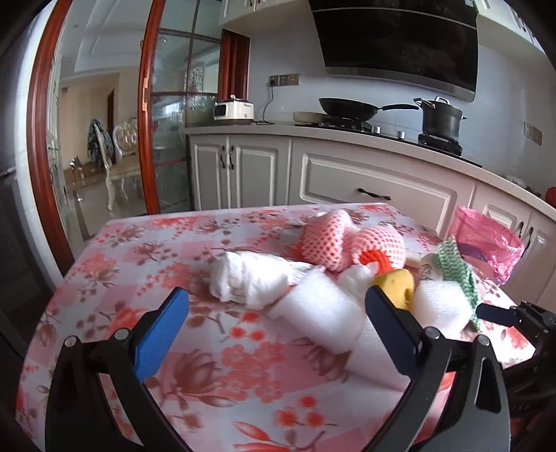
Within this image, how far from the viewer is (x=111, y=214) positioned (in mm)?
2005

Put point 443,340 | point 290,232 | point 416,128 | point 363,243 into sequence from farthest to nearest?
1. point 416,128
2. point 290,232
3. point 363,243
4. point 443,340

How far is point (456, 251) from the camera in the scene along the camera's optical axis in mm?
224

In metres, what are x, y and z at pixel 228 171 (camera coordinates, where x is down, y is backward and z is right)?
(-0.316, -1.132, -0.265)

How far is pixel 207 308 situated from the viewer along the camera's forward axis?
0.240 meters

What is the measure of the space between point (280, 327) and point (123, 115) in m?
5.284

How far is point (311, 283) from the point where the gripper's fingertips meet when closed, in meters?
0.085

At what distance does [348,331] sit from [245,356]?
10.6 centimetres

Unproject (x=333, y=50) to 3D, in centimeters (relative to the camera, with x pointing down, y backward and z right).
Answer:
(-102.6, -88.5, 32.4)

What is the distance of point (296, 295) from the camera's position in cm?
19.5

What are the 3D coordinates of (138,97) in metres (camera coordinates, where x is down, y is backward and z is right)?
(-0.821, -0.944, -0.868)

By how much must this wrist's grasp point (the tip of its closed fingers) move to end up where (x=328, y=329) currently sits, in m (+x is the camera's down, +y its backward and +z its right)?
(0.061, -0.054, 0.049)

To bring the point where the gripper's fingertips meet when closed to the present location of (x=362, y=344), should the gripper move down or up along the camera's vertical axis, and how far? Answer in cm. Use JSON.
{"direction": "down", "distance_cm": 6.8}

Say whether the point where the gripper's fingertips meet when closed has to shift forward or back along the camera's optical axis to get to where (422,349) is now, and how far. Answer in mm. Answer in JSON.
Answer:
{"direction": "back", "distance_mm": 72}

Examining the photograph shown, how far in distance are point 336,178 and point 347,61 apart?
0.791 m

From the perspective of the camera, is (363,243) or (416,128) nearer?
(363,243)

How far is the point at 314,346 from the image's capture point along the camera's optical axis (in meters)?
0.201

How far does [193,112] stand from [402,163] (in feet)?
4.820

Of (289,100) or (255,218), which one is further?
(289,100)

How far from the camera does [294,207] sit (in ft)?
1.774

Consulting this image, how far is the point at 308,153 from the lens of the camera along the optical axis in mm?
833

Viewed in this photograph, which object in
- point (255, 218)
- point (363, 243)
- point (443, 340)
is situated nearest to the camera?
point (443, 340)

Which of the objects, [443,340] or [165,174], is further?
[165,174]

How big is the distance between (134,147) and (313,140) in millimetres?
3413

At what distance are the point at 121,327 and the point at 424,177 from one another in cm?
85.9

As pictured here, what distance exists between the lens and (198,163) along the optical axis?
127.5 cm

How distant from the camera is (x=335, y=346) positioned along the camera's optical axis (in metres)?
0.183
